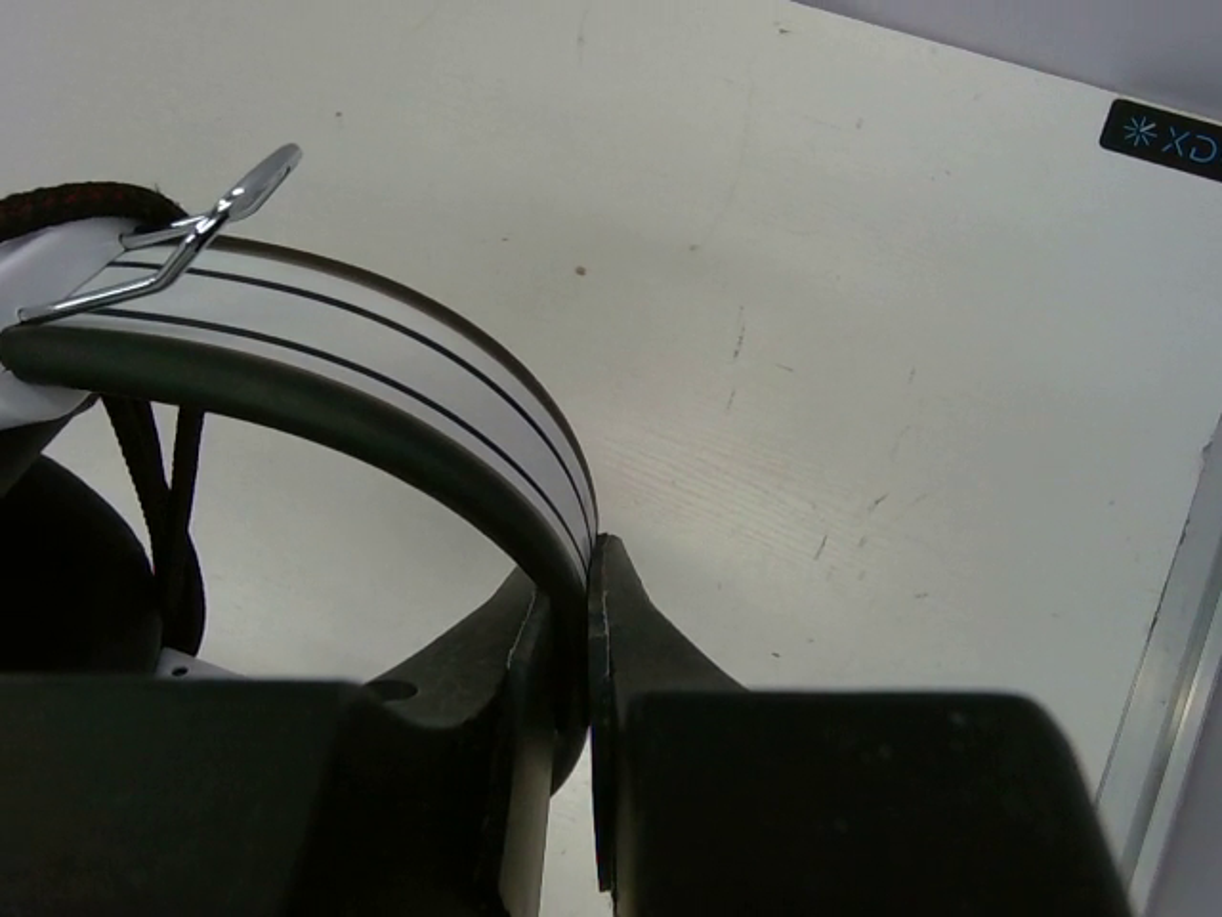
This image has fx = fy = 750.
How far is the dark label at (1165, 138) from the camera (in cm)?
46.2
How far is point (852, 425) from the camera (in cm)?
45.4
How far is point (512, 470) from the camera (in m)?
0.103
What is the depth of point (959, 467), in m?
0.444
